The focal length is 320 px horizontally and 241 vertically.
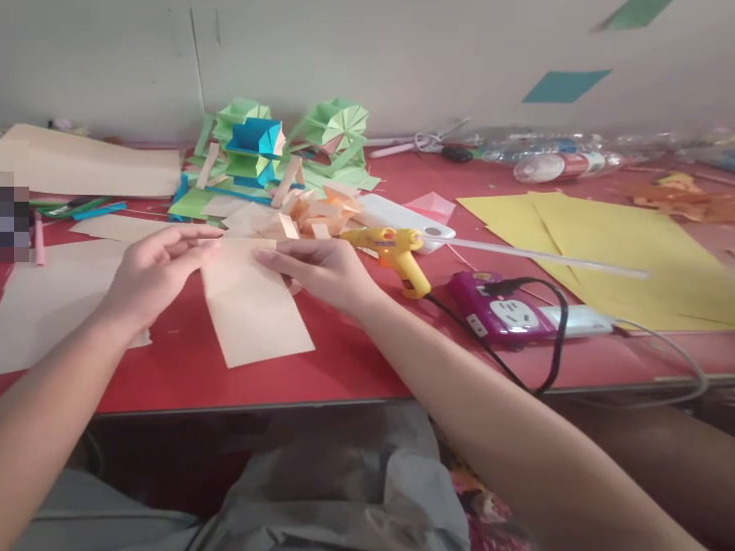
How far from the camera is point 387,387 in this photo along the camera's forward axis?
1.051ft

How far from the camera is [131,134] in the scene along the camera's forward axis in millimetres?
475

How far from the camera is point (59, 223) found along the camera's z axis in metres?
0.325

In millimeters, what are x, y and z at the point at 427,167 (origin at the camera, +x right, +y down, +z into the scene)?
(110, -279, 661)

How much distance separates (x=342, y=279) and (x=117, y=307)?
0.183 meters

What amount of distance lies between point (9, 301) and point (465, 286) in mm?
497

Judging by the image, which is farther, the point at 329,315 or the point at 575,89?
the point at 575,89

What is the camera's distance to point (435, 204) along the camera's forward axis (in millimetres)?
505

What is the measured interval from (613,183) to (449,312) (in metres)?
0.560

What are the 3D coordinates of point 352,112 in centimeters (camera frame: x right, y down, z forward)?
(-2.1, -35.0, 50.2)

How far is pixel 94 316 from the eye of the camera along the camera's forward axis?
0.625ft

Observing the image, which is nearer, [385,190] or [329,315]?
[329,315]

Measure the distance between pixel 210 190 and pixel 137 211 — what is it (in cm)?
12.0

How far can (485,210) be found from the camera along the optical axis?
0.575 metres

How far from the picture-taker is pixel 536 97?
65.8 cm

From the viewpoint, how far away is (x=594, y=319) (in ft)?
1.366

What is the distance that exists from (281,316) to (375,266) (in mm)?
184

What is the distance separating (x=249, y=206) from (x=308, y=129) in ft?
0.768

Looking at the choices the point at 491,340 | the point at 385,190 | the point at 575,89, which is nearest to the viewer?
the point at 491,340

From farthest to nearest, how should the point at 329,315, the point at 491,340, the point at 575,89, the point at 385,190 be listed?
the point at 575,89, the point at 385,190, the point at 491,340, the point at 329,315

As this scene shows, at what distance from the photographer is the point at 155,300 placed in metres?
0.210

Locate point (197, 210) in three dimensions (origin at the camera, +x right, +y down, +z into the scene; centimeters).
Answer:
(-23.6, -12.3, 39.7)

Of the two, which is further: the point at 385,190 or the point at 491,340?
the point at 385,190
